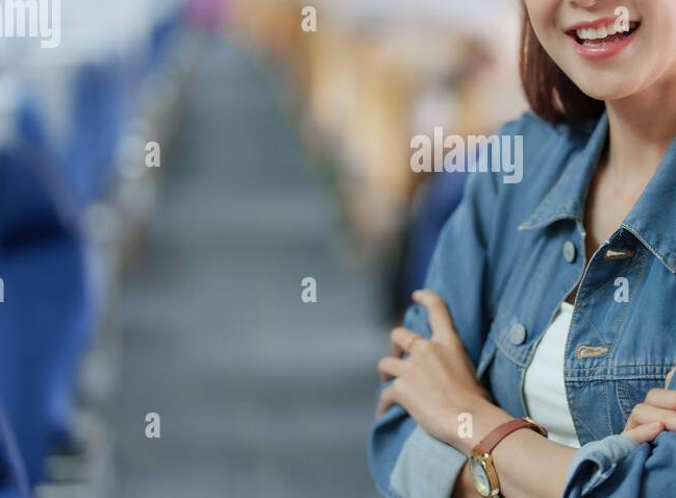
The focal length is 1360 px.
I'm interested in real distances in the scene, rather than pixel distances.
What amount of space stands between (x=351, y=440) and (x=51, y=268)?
2.66 m

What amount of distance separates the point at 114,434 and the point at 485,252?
13.8ft

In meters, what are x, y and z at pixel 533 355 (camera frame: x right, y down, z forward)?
(0.23, 0.13, 1.62)

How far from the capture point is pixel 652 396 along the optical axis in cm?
143

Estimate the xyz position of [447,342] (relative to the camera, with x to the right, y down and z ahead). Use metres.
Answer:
(0.14, 0.12, 1.70)

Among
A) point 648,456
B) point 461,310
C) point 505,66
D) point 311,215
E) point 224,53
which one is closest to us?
point 648,456

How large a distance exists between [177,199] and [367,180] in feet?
11.7

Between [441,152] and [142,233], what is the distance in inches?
167

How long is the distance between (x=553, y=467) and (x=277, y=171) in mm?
12061

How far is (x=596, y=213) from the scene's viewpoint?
64.8 inches

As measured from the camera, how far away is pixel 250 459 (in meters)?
5.44

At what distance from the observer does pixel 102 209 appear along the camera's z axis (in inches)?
247

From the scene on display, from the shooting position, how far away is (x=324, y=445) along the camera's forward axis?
5.61 metres

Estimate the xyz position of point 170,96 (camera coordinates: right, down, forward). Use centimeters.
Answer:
(-169, -155, 1398)

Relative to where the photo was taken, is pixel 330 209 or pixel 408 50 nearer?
pixel 408 50

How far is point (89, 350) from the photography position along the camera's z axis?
389 centimetres

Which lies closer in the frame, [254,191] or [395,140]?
[395,140]

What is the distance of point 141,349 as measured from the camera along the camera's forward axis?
7.06 meters

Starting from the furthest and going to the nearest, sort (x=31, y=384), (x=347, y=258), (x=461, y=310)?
(x=347, y=258) > (x=31, y=384) > (x=461, y=310)

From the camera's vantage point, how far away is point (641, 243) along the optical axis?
1.53m

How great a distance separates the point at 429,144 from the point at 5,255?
8.59ft

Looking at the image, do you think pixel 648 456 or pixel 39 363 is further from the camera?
pixel 39 363

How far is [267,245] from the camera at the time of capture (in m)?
9.83
